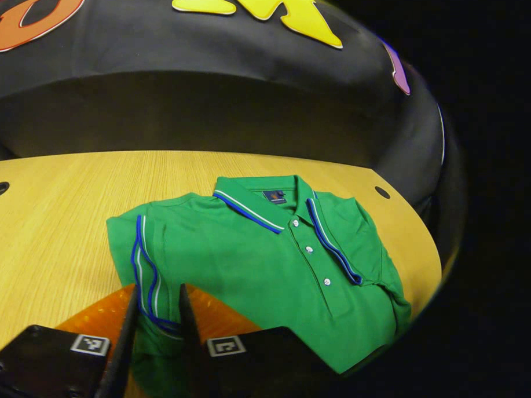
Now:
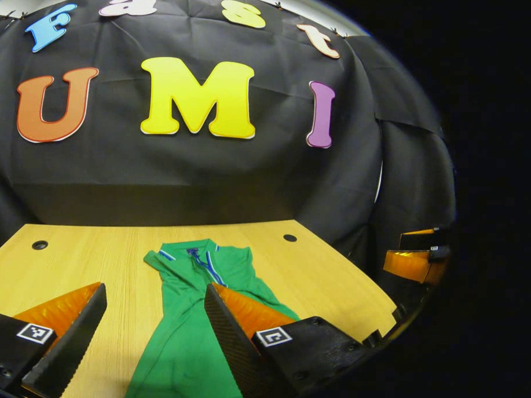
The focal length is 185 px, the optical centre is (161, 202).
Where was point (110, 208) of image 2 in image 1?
[116, 116]
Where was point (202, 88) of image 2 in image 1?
out of view
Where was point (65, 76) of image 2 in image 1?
out of view
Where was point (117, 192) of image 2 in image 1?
[131, 85]
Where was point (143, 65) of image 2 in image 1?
out of view
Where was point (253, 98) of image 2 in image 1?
out of view
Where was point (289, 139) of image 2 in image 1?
out of view
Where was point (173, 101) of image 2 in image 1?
out of view
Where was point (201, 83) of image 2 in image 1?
out of view
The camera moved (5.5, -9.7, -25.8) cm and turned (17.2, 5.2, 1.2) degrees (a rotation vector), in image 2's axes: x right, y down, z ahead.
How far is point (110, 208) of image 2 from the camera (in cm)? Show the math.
In image 1: (116, 116)
Lens distortion: too large to triangulate
Depth ≈ 56.9 cm
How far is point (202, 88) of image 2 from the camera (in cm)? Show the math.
In image 1: out of view, so can't triangulate
Depth ≈ 42.9 cm
